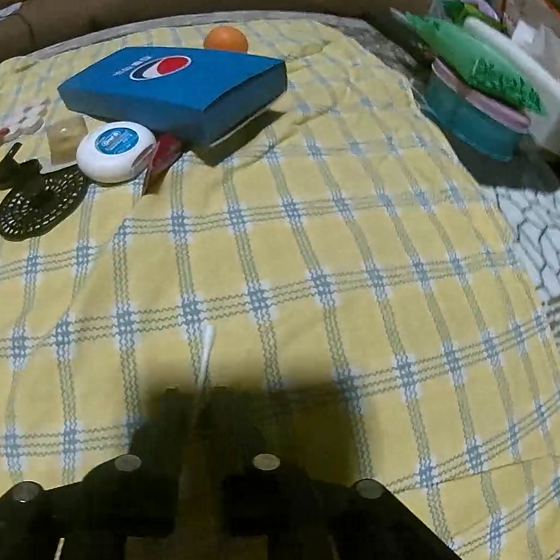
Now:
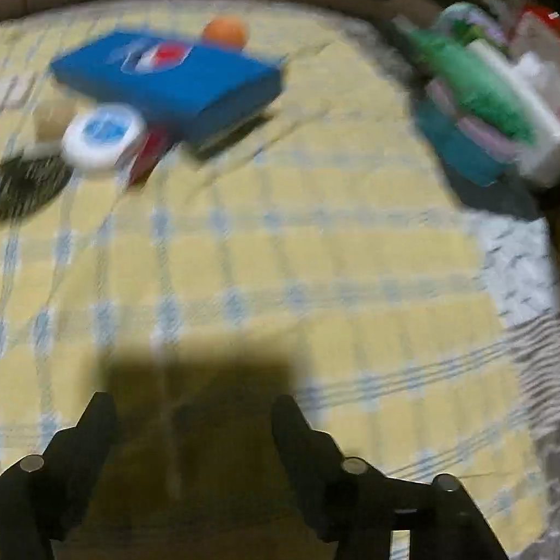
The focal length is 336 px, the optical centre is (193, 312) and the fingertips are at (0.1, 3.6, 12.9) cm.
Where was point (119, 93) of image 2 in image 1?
[127, 104]
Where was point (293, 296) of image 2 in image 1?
[318, 285]
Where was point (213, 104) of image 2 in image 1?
[219, 102]
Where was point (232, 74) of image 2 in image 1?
[235, 73]
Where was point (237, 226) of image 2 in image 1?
[254, 219]
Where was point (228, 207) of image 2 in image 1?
[244, 201]
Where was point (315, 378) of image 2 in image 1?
[349, 367]
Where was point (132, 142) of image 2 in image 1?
[144, 149]
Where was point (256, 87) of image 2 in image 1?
[260, 83]
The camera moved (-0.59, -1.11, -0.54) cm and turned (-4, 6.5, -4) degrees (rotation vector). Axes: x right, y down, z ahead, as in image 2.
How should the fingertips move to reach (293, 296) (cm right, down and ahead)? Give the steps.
In image 1: (318, 285)
Lens distortion: small
Corrected for the turn = (318, 285) rotated by (4, -6.5, 4) degrees = (279, 270)
Parallax in y = 270 - 296 = -26 px
Pixels from centre = 270 - 312 = -42 px
Depth = (focal length * move down - pixels from centre * move ahead) / parallax = (336 * (-1.11) - (-42) * (-0.54)) / (-26) = (-372.96 - 22.68) / (-26) = -395.64 / (-26) = 15.2 cm
Right of the camera ≈ 4.7 cm
Down from the camera ≈ -0.7 cm
From the fingertips = (right, down, depth) - fingertips = (4.7, -0.7, 15.2) - (0.1, 3.6, 12.9) = (4.6, -4.3, 2.3) cm
Would closing now pinch that exact spot? no
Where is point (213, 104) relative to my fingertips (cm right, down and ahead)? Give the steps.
In image 1: (219, 102)
Lens distortion: significant, but it mostly cancels in the depth
Corrected for the turn = (219, 102) rotated by (4, -6.5, 4) degrees = (197, 70)
Parallax in y = 70 - 104 = -34 px
Pixels from centre = 70 - 312 = -242 px
Depth = (focal length * move down - pixels from centre * move ahead) / parallax = (336 * (-1.11) - (-242) * (-0.54)) / (-34) = (-372.96 - 130.68) / (-34) = -503.64 / (-34) = 14.8 cm
Right of the camera ≈ 1.0 cm
Down from the camera ≈ -10.6 cm
From the fingertips = (right, down, depth) - fingertips = (1.0, -10.6, 14.8) - (0.1, 3.6, 12.9) = (0.9, -14.2, 1.9) cm
Would closing now pinch that exact spot? no
